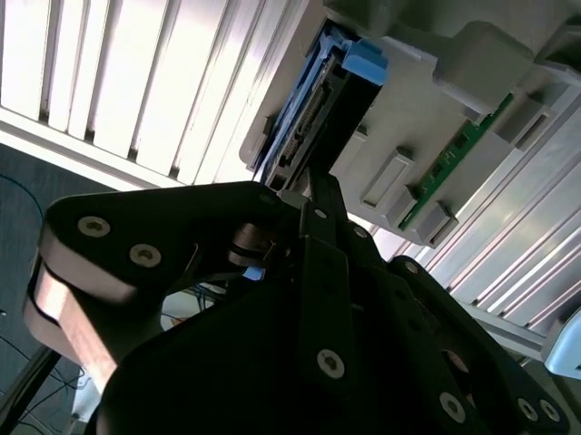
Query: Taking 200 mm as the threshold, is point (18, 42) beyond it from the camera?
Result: yes
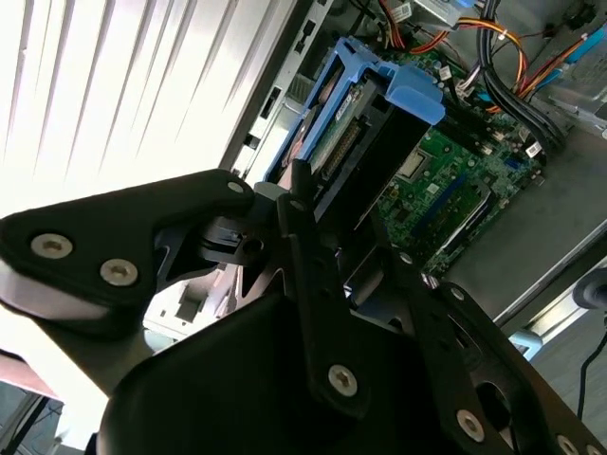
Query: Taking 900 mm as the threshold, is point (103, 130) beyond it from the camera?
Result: no
